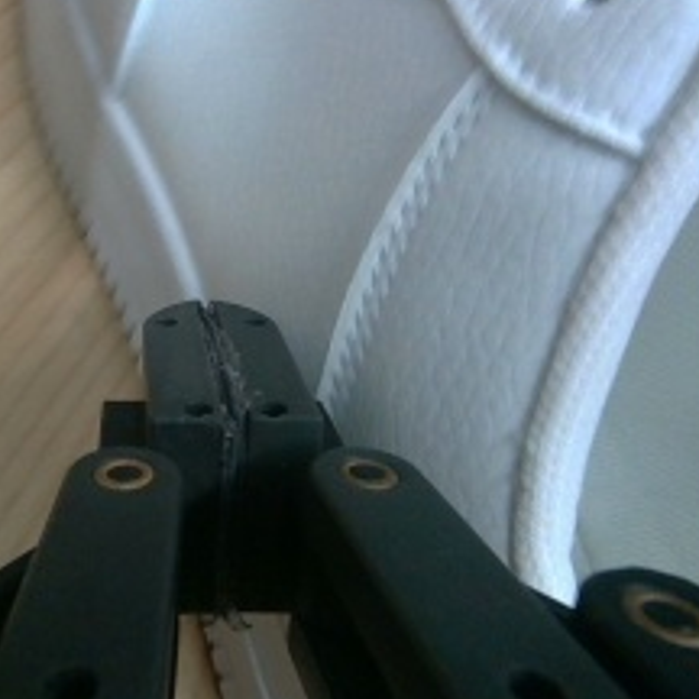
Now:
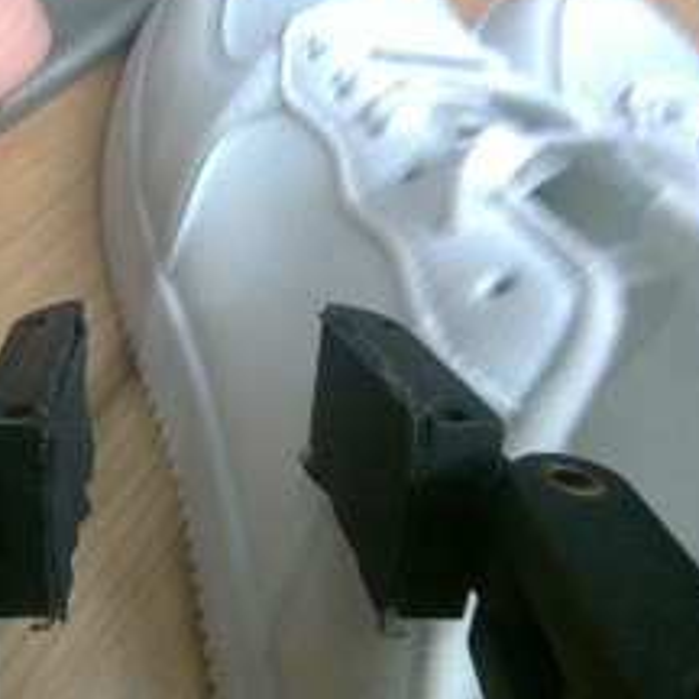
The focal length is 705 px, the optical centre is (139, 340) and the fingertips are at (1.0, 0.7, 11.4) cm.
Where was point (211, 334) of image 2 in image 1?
[180, 153]
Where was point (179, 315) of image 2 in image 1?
[135, 140]
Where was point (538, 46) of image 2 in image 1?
out of view
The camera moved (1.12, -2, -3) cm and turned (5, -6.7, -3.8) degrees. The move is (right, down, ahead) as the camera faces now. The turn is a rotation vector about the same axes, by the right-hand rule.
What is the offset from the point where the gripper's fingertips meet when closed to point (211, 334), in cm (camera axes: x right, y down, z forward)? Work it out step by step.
Match in image 1: (180, 153)
Lens distortion: small
Without the rotation = (180, 153) rotated by (-5, 6.7, 3.8) degrees = (272, 221)
Parallax in y = 221 - 334 = -113 px
Pixels from centre = 221 - 340 = -119 px
Depth = (focal length × move down - pixels from centre × move ahead) / parallax = (705 × (-2) - (-119) × (-3)) / (-113) = (-1410 - 357) / (-113) = -1767 / (-113) = 15.6 cm
Right of the camera = (x - centre x) × depth / focal length = (211 - 139) × 15.6 / 705 = 1.6 cm
Down from the camera = (y - centre y) × depth / focal length = (334 - 340) × 15.6 / 705 = -0.1 cm
Offset = (right, down, depth) - fingertips = (1.6, -0.1, 15.6) - (1.0, 0.7, 11.4) = (0.6, -0.8, 4.2) cm
Between the fingers? no
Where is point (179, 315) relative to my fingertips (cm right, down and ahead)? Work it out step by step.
Match in image 1: (135, 140)
Lens distortion: small
Without the rotation = (135, 140) rotated by (-5, 6.7, 3.8) degrees = (228, 207)
Parallax in y = 207 - 315 = -108 px
Pixels from centre = 207 - 340 = -133 px
Depth = (focal length × move down - pixels from centre × move ahead) / parallax = (705 × (-2) - (-133) × (-3)) / (-108) = (-1410 - 399) / (-108) = -1809 / (-108) = 16.8 cm
Right of the camera = (x - centre x) × depth / focal length = (179 - 139) × 16.8 / 705 = 1.0 cm
Down from the camera = (y - centre y) × depth / focal length = (315 - 340) × 16.8 / 705 = -0.6 cm
Offset = (right, down, depth) - fingertips = (1.0, -0.6, 16.8) - (1.0, 0.7, 11.4) = (0.0, -1.3, 5.4) cm
Between the fingers? no
